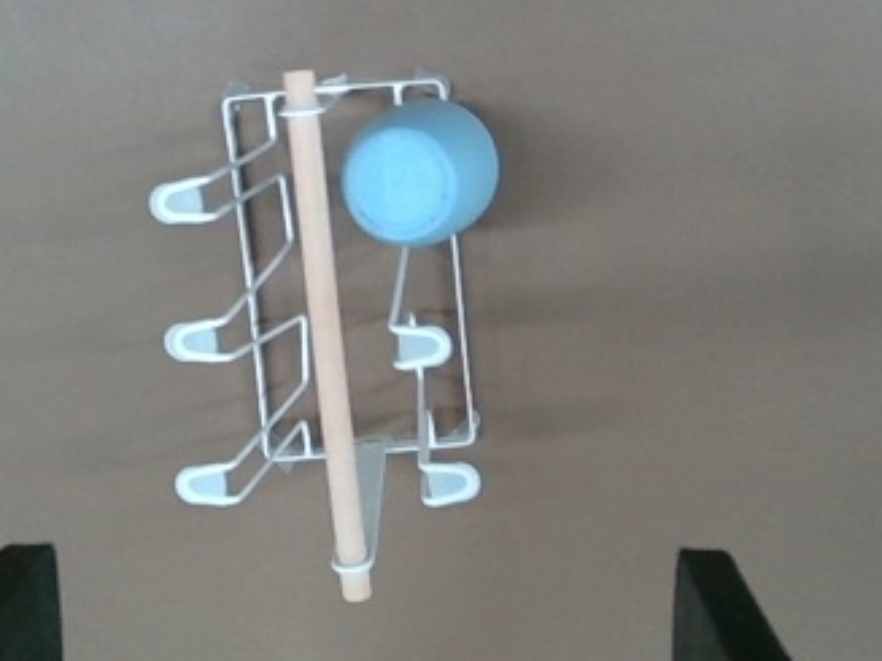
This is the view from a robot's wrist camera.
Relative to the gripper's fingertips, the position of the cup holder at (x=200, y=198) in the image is higher.
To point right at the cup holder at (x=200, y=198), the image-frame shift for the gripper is up.
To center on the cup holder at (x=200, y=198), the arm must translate left.
